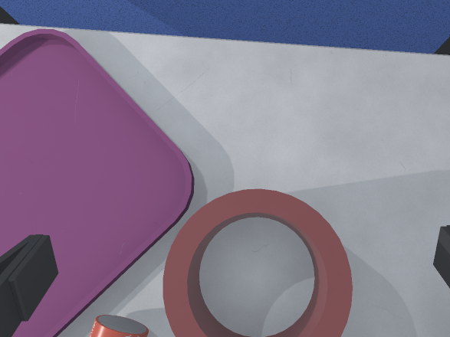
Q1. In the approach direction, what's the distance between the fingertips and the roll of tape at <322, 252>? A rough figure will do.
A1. 9 cm or so.

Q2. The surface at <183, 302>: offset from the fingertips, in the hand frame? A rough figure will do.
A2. 3 cm to the left, 9 cm down and 8 cm forward, relative to the hand.

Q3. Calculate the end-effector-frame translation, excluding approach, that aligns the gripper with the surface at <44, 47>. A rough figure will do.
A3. 15 cm to the left and 3 cm up to line up with the surface at <44, 47>.

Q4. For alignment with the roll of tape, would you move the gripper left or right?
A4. Confirmed: right.

